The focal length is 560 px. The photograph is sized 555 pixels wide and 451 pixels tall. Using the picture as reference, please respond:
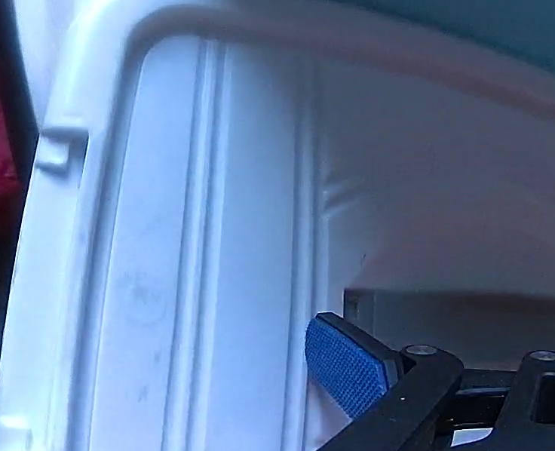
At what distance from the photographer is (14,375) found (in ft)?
0.434

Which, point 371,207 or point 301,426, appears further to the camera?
point 371,207

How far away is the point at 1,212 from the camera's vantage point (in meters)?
0.391

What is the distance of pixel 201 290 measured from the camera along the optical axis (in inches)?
6.26

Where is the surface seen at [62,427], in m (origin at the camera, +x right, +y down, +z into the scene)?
(-0.052, 0.053, 0.131)

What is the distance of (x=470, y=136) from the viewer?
0.211m

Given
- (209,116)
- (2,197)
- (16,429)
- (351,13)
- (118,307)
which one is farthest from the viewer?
(2,197)

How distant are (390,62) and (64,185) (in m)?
0.126

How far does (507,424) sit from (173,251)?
4.18 inches

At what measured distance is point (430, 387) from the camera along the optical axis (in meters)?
0.093

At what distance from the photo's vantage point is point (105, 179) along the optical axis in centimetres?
15.7

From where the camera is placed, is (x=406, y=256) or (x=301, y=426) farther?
(x=406, y=256)

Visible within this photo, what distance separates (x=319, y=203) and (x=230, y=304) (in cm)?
4.4

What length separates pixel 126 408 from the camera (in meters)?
0.142

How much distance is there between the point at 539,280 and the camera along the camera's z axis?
205mm

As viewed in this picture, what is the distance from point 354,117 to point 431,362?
4.34 inches

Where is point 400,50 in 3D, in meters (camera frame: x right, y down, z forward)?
(0.048, -0.064, 0.205)

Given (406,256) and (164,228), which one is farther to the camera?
(406,256)

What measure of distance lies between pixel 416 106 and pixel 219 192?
0.282 ft

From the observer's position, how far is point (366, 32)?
202 millimetres

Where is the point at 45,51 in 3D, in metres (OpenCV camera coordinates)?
(-0.077, -0.059, 0.174)

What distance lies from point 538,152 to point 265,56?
0.409 feet

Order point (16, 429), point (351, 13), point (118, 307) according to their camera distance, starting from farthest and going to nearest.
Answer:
point (351, 13) > point (118, 307) > point (16, 429)
